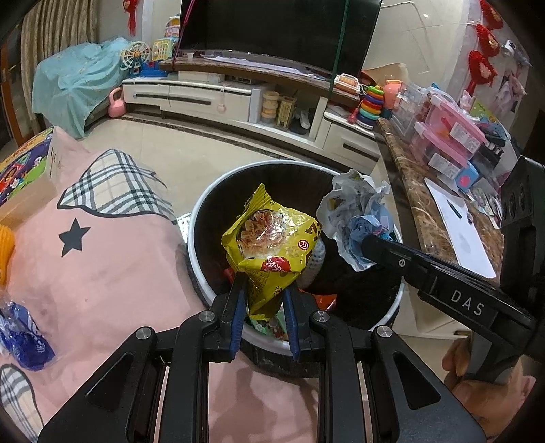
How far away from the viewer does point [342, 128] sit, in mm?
936

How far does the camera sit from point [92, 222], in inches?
6.8

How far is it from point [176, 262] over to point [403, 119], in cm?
78.0

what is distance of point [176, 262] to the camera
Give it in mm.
165

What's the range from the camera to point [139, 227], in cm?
18.1

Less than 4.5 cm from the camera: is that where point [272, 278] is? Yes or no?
No.

